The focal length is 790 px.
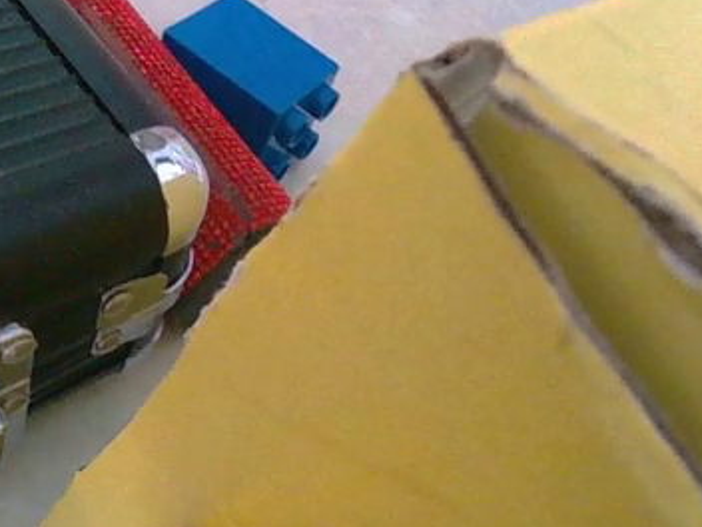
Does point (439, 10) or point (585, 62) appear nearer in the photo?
point (585, 62)

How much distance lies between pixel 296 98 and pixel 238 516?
0.465ft

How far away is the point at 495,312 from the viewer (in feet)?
0.172

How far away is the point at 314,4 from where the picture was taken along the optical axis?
0.288 metres

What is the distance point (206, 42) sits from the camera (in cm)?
20.2

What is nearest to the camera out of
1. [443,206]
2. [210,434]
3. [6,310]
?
[443,206]

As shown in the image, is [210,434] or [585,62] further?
[210,434]

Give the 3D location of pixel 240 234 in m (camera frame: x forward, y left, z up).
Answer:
(0.161, 0.023, 0.006)

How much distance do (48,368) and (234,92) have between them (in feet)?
0.308

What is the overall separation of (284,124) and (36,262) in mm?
102

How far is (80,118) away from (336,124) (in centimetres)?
13.5

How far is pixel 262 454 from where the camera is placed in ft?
0.235

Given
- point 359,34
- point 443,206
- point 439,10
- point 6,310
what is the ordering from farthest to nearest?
point 439,10 → point 359,34 → point 6,310 → point 443,206

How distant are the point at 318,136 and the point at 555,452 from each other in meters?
0.188

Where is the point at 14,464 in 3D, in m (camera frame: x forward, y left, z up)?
(0.149, 0.067, -0.040)

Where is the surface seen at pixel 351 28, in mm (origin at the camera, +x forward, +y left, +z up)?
(287, 0, 85)

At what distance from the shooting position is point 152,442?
0.286ft

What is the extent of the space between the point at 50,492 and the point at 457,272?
125mm

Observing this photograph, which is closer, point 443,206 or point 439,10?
point 443,206

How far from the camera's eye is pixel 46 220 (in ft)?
0.368

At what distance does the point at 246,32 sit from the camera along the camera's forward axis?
211 millimetres

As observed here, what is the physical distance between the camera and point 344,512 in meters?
0.065

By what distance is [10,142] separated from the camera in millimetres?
115
